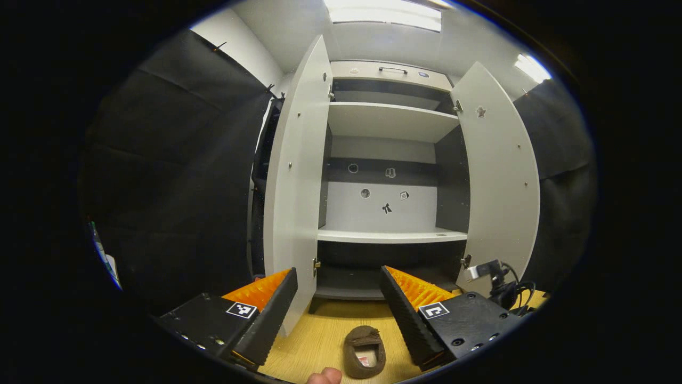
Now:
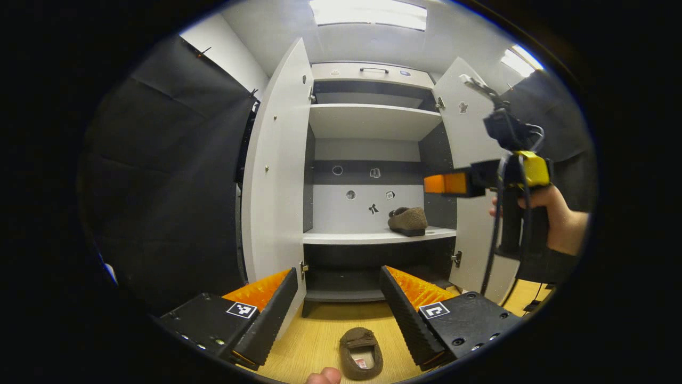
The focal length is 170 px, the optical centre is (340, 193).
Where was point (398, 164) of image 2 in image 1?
[414, 165]
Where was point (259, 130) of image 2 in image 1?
[284, 126]
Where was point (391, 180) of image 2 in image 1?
[405, 180]
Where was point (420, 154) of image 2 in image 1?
[436, 156]
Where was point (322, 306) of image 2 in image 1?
[330, 303]
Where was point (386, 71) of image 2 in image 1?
[404, 72]
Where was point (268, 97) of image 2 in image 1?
[292, 93]
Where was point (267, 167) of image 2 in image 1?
[291, 163]
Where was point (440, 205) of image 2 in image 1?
[453, 207]
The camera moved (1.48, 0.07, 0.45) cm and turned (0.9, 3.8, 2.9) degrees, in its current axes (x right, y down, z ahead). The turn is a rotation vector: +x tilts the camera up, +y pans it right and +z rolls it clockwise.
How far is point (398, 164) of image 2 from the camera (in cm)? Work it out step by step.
In image 1: (414, 165)
Lens distortion: too large to triangulate
Estimated depth ≈ 70.2 cm
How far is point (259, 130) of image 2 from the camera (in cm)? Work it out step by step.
In image 1: (284, 126)
Lens distortion: too large to triangulate
Estimated depth ≈ 19.5 cm
